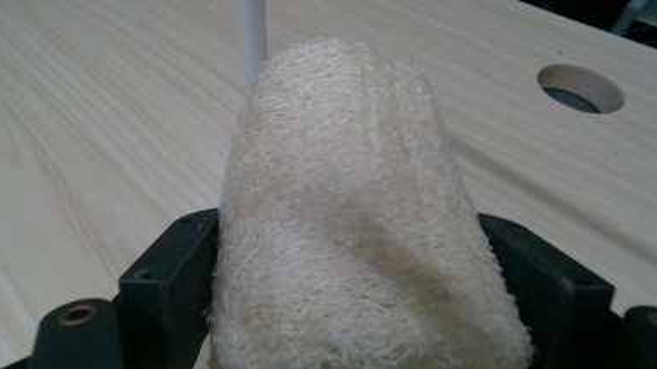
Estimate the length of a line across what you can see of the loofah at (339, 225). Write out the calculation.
True size ≈ 5.5 cm
Opposite edges: (221, 225), (478, 225)
Apparent size = 478 − 221 = 257 px
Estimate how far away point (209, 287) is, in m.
0.083
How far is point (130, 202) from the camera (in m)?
0.165
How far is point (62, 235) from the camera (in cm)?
15.4
